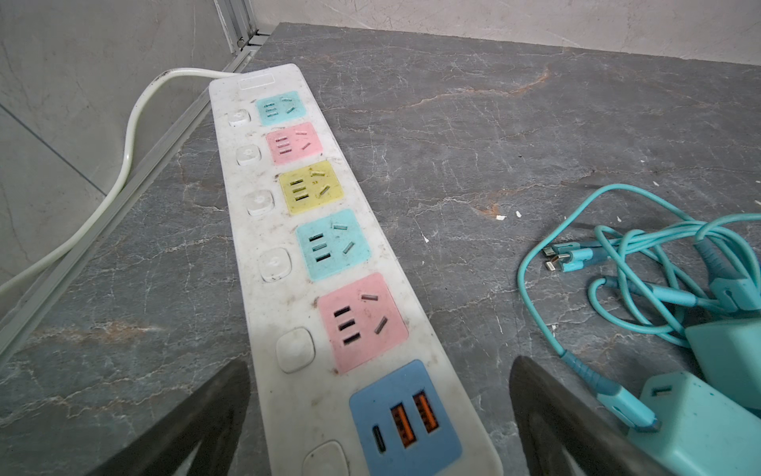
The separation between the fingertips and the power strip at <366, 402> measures 2.4 cm.
